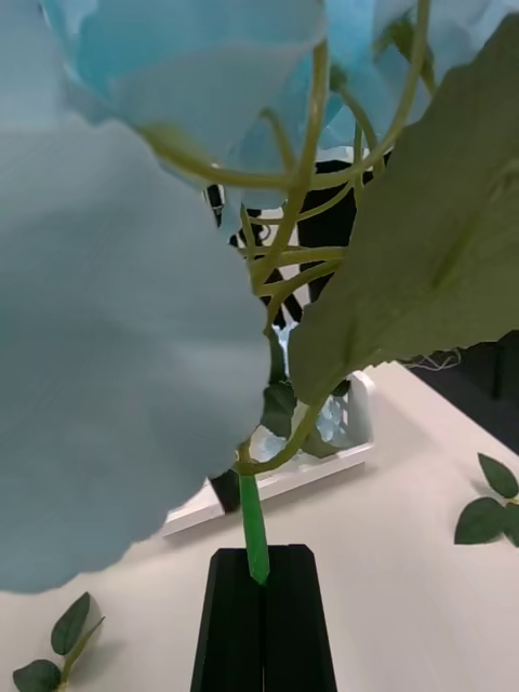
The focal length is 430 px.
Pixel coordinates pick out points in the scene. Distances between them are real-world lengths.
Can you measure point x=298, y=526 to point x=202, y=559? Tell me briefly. Roughly 5.0 inches in a straight line.
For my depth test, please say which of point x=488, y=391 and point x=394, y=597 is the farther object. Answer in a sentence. I'd go with point x=488, y=391.
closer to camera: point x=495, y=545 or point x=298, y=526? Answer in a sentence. It looks like point x=495, y=545 is nearer.
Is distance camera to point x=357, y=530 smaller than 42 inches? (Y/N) Y
